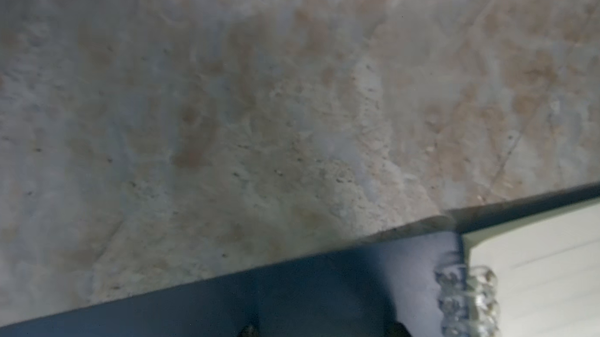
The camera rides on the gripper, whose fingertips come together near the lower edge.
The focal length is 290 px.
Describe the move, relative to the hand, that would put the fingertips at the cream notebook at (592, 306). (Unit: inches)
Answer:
About 4 in right, 0 in up and 0 in forward.
